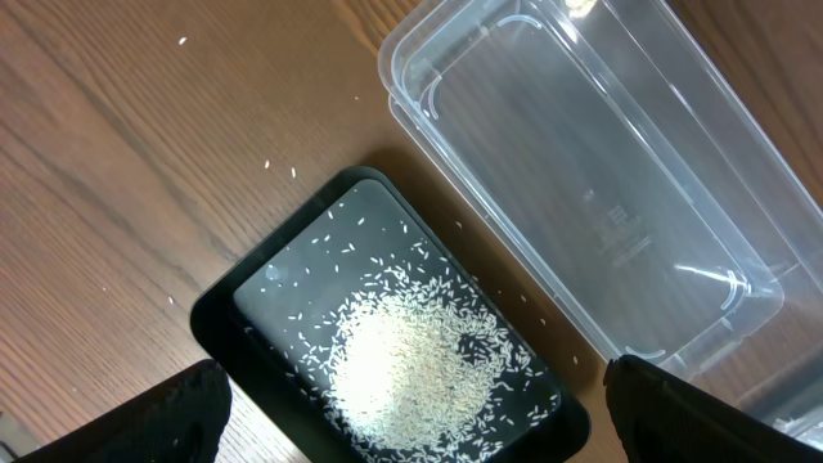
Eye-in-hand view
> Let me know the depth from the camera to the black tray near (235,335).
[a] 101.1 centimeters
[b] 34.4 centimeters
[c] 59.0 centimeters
[b] 34.4 centimeters
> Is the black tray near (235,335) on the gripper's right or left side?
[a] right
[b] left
[b] left
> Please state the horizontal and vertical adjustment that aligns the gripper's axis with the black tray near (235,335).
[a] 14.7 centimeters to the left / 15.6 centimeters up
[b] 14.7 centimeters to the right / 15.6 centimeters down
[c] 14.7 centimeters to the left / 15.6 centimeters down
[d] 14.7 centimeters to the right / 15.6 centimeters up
[c] 14.7 centimeters to the left / 15.6 centimeters down
